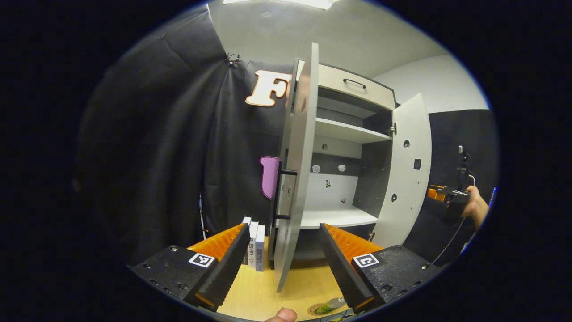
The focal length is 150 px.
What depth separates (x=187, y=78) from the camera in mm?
373

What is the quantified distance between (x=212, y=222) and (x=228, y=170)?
12.41 inches

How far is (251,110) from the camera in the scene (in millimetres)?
644

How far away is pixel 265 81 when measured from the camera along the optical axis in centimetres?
64.0

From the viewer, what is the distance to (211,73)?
489 millimetres

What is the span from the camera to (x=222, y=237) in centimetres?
10.0

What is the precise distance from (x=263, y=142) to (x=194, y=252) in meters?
0.626

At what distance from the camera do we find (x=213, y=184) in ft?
1.992

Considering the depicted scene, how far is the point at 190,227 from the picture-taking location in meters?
0.473

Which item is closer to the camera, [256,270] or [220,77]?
[256,270]

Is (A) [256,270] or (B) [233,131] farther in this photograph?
(B) [233,131]

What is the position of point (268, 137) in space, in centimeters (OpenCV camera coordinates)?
(-7.9, -14.1, 66.2)

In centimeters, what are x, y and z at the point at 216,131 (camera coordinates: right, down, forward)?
(-32.8, -17.4, 61.3)

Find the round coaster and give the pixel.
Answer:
(312,309)

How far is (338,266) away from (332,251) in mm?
22

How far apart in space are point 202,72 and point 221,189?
64.4 centimetres

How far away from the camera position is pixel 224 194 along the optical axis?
637 mm
